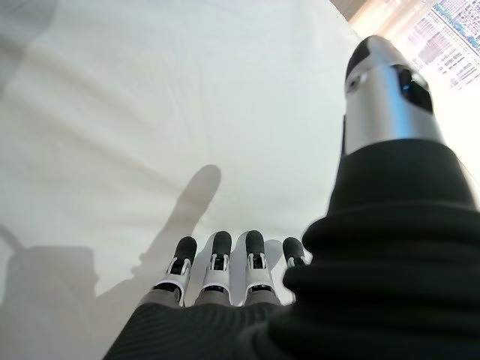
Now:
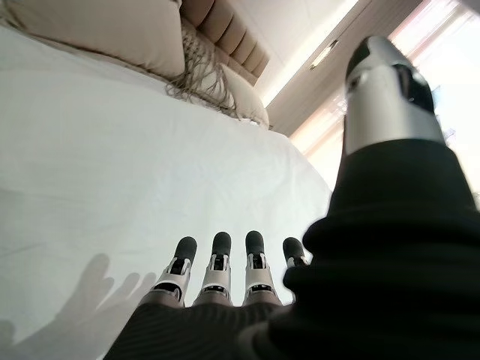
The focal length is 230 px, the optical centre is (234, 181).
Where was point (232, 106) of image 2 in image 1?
out of view
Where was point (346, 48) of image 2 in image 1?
out of view
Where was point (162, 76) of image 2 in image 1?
out of view
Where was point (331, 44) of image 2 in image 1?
out of view
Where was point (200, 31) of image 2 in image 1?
out of view
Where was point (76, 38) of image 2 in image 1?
out of view
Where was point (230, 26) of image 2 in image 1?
out of view
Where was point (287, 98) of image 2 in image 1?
out of view
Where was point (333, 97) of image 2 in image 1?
out of view
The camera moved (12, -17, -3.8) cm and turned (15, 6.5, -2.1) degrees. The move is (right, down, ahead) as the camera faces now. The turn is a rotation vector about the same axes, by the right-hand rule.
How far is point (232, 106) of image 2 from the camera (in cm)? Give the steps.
Match in image 1: out of view, so can't triangulate
Depth: about 122.6 cm
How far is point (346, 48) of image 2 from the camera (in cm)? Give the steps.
Match in image 1: out of view, so can't triangulate
Depth: about 224.1 cm
